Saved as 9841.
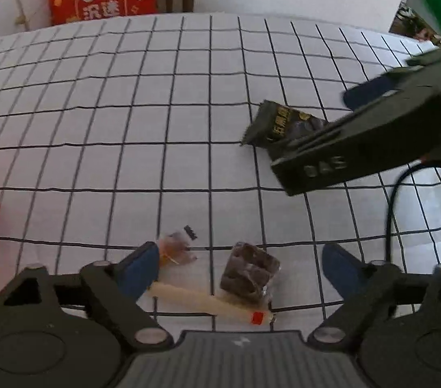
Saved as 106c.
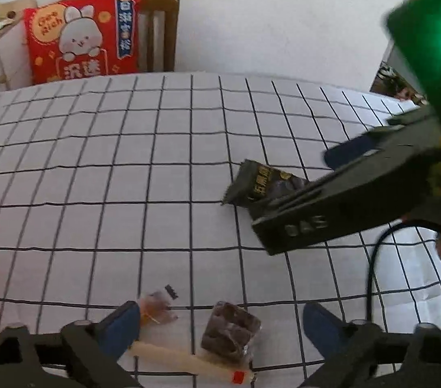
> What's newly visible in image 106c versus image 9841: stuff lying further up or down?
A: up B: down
A
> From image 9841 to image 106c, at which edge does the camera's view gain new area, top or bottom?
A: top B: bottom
A
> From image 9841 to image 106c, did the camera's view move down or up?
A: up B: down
A
